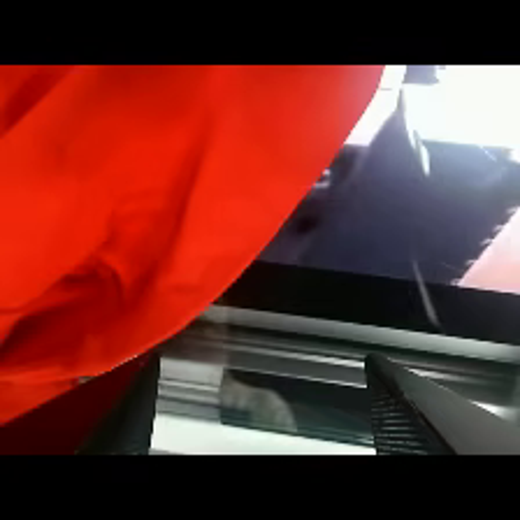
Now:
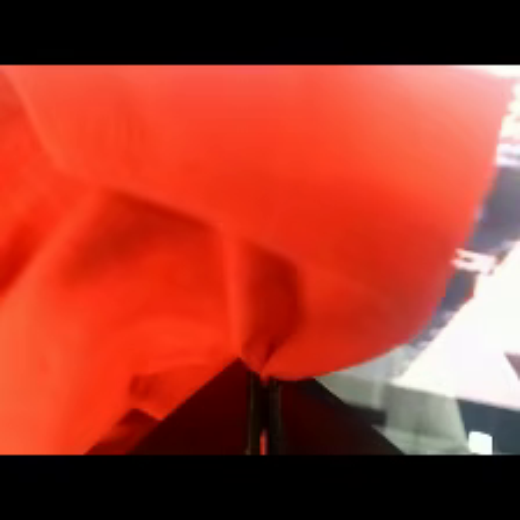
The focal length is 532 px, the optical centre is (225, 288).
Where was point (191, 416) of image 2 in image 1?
on the gripper
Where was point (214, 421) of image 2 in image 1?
on the gripper
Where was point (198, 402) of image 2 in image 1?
on the gripper
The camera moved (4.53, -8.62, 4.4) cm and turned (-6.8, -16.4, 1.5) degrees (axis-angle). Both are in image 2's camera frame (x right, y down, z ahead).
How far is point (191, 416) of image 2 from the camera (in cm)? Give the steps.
In image 1: it moves with the camera, so can't triangulate
Depth by eye ≈ 11.5 cm
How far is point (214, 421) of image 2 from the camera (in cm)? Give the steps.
In image 1: it moves with the camera, so can't triangulate
Depth by eye ≈ 11.2 cm
